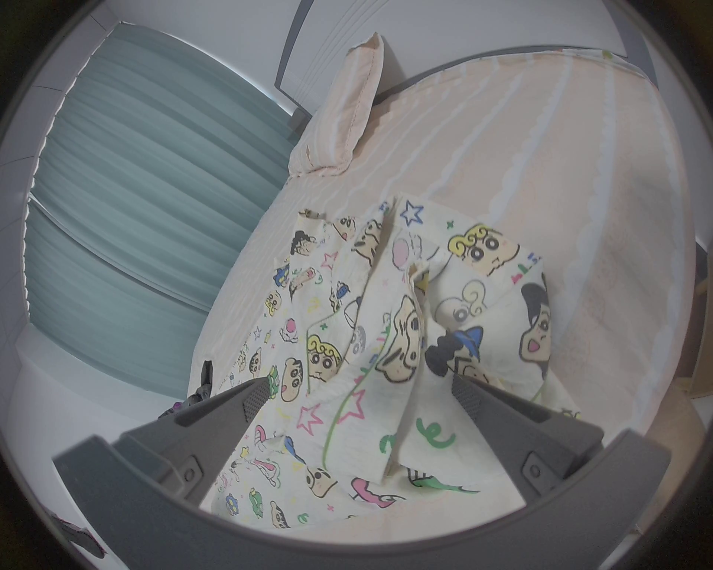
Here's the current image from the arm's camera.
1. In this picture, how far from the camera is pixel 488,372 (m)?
0.084 meters
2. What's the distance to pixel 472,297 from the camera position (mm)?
116 millimeters
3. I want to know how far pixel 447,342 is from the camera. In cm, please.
10.5 centimeters
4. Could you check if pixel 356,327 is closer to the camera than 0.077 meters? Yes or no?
no
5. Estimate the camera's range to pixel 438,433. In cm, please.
8.6 centimeters
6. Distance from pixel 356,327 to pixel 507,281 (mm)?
130 millimeters
